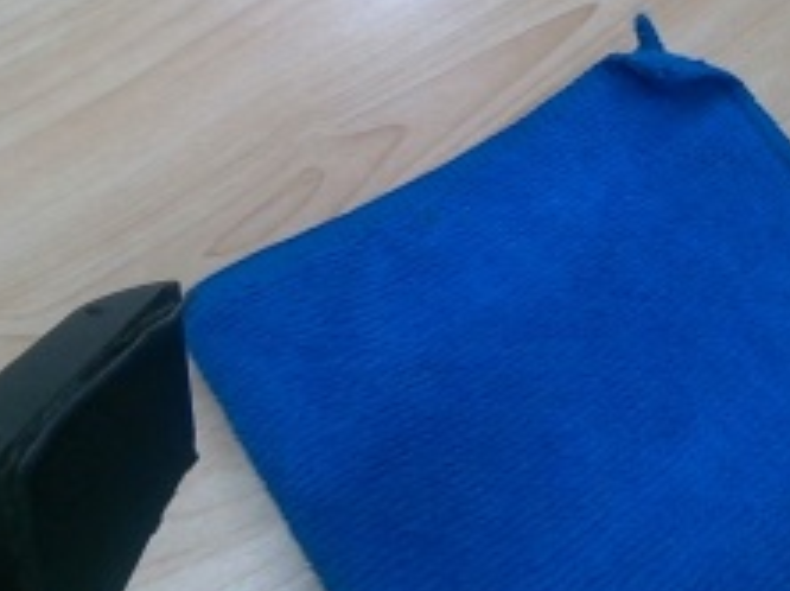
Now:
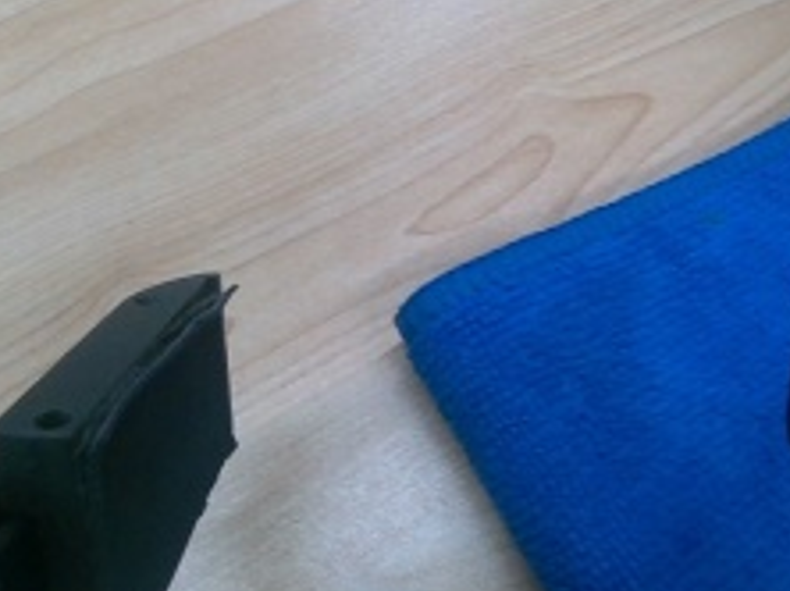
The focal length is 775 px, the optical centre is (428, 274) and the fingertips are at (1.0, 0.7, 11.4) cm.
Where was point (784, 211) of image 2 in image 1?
[495, 206]
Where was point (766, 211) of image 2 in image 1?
[479, 207]
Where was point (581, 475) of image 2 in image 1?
[295, 418]
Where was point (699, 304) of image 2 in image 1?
[415, 285]
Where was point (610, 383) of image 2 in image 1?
[327, 350]
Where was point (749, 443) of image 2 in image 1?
[449, 387]
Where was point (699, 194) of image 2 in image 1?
[420, 199]
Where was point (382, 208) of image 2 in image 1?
[186, 239]
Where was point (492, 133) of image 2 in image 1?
[276, 170]
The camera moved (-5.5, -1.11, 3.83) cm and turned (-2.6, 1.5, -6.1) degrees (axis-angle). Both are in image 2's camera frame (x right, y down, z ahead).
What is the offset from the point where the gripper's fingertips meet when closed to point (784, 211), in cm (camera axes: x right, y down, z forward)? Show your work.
Match in image 1: (495, 206)
Lens distortion: small
Corrected for the turn = (495, 206) rotated by (2.6, -1.5, 6.1) degrees = (484, 177)
Shift in x = 484 - 784 = -300 px
Pixels from centre = 484 - 428 = 56 px
Depth = (focal length · move right - pixels from centre · move ahead) / shift = (775 · (-5.5) - 56 · 3.83) / (-300) = (-4262.5 - 214.48) / (-300) = -4476.98 / (-300) = 14.9 cm
Right of the camera = (x - centre x) · depth / focal length = (784 - 428) · 14.9 / 775 = 6.8 cm
Down from the camera = (y - centre y) · depth / focal length = (211 - 274) · 14.9 / 775 = -1.2 cm
Offset = (right, down, depth) - fingertips = (6.8, -1.2, 14.9) - (1.0, 0.7, 11.4) = (5.8, -1.9, 3.5) cm
Is that point where the fingertips would close? no
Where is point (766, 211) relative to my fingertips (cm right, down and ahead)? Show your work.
Match in image 1: (479, 207)
Lens distortion: small
Corrected for the turn = (479, 207) rotated by (2.6, -1.5, 6.1) degrees = (468, 176)
Shift in x = 468 - 766 = -298 px
Pixels from centre = 468 - 428 = 40 px
Depth = (focal length · move right - pixels from centre · move ahead) / shift = (775 · (-5.5) - 40 · 3.83) / (-298) = (-4262.5 - 153.2) / (-298) = -4415.7 / (-298) = 14.8 cm
Right of the camera = (x - centre x) · depth / focal length = (766 - 428) · 14.8 / 775 = 6.5 cm
Down from the camera = (y - centre y) · depth / focal length = (211 - 274) · 14.8 / 775 = -1.2 cm
Offset = (right, down, depth) - fingertips = (6.5, -1.2, 14.8) - (1.0, 0.7, 11.4) = (5.5, -1.9, 3.4) cm
Is that point where the fingertips would close? no
